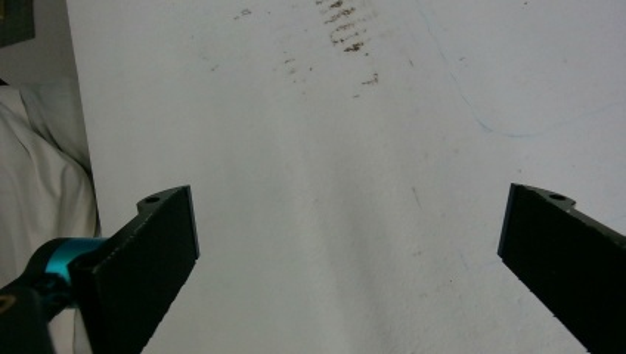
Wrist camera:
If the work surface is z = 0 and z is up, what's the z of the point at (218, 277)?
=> ~0.0 cm
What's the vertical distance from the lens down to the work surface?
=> ~23.5 cm
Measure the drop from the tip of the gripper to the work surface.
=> ~12.4 cm
